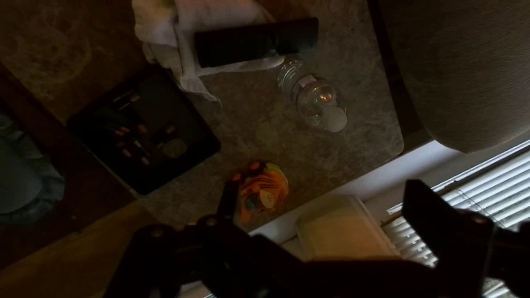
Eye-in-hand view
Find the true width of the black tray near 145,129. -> roughly 17.3 centimetres
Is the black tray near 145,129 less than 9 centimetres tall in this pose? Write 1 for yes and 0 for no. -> 1
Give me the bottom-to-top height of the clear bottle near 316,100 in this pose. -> roughly 19.7 centimetres
